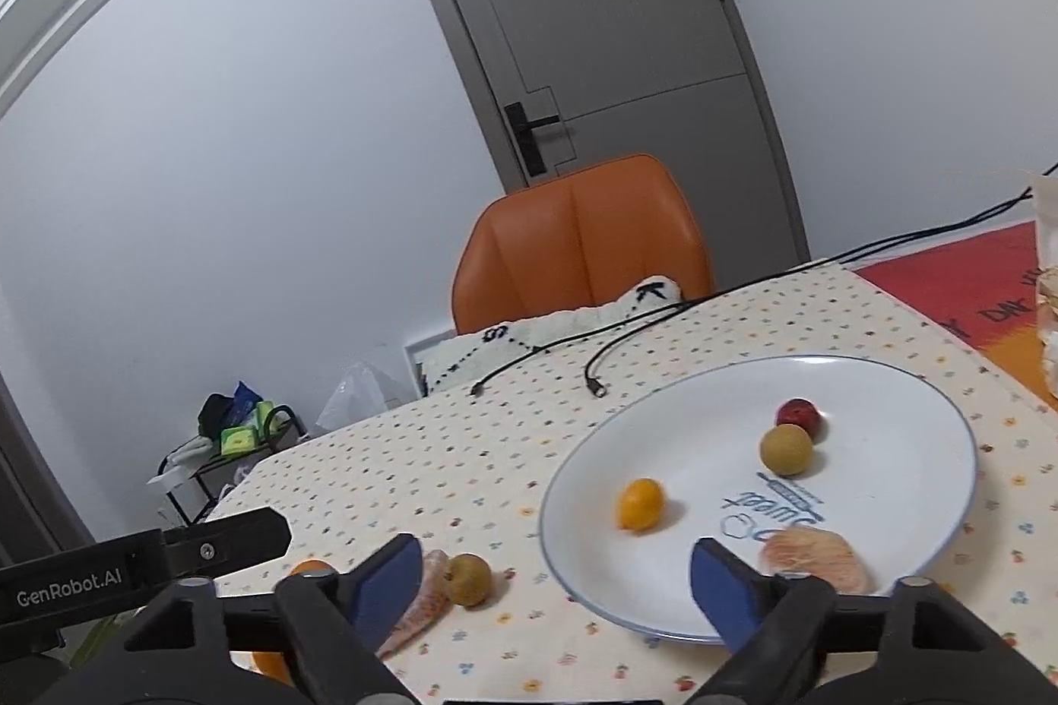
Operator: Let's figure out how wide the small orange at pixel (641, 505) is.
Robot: Best guess: 2.4 cm.
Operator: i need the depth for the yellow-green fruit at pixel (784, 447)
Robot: Around 26.7 cm.
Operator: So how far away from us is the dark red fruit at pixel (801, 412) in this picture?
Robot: 28.5 cm from the camera.
